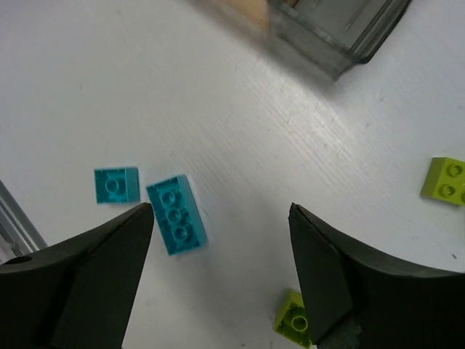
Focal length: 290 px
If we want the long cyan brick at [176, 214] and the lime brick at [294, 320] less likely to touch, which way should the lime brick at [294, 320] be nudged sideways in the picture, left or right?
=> right
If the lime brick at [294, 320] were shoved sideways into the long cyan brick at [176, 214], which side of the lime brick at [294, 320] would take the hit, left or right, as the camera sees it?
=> left
